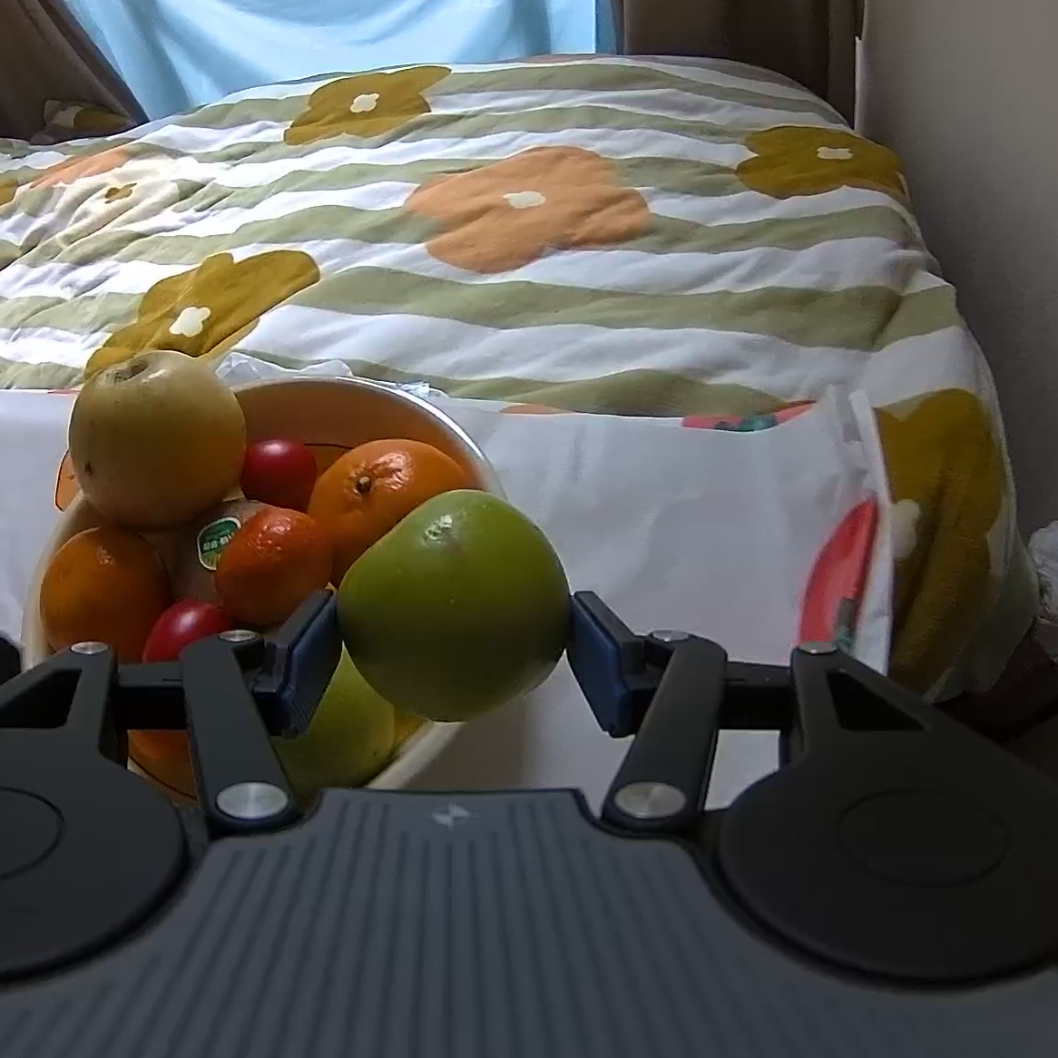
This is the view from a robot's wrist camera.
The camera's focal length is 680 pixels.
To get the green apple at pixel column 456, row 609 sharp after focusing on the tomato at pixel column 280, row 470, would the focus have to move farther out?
No
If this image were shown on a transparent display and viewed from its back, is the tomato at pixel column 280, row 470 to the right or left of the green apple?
Right
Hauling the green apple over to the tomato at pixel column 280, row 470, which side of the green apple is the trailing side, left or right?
Right
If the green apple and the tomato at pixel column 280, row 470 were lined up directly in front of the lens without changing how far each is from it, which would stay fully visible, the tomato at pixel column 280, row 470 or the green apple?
The green apple
